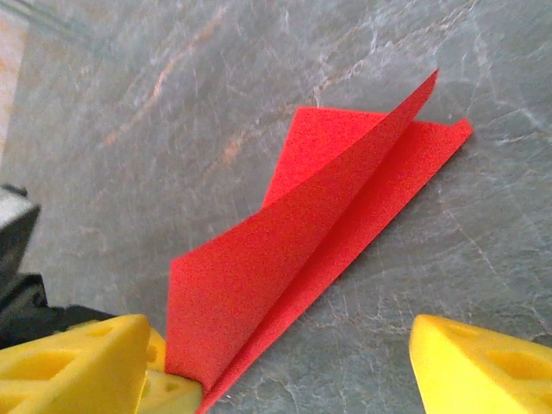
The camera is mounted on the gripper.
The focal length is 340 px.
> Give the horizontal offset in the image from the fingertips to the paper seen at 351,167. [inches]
From here, 1.0 inches right.
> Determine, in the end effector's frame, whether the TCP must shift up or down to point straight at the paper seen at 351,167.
Move the gripper up.
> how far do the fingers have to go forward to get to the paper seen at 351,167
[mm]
48 millimeters ahead.
